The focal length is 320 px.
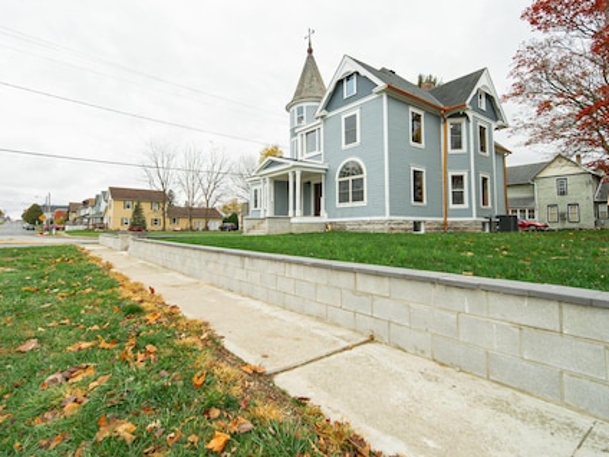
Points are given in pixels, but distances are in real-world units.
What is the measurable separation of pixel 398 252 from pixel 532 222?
30577 mm

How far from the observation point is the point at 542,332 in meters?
2.36

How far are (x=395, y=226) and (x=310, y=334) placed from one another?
1037 cm

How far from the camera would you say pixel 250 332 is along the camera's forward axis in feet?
11.9

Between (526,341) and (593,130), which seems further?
(593,130)

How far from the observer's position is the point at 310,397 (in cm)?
227

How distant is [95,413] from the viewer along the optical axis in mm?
1978

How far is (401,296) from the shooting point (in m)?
3.19

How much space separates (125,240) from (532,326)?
16.3 meters

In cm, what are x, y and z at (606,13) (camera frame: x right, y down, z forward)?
(866, -620, 910)

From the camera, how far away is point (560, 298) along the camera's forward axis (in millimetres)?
2249

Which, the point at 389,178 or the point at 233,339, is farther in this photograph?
the point at 389,178

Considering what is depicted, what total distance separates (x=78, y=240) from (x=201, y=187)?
60.3 feet

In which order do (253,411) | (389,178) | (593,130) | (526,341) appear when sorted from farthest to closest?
(389,178) > (593,130) > (526,341) > (253,411)

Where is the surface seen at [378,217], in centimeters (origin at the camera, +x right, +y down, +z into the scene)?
(299, -50, 1330)

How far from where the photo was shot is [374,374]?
2656mm

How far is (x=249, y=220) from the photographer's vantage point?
1570 cm

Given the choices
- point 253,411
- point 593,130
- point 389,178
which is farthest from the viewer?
point 389,178

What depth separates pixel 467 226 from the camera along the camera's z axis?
15288 millimetres

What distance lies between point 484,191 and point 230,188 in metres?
32.5

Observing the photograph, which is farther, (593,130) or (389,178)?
(389,178)

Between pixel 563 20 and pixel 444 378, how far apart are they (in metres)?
12.6

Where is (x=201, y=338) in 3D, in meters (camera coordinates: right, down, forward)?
(-1.05, 1.10, 3.37)
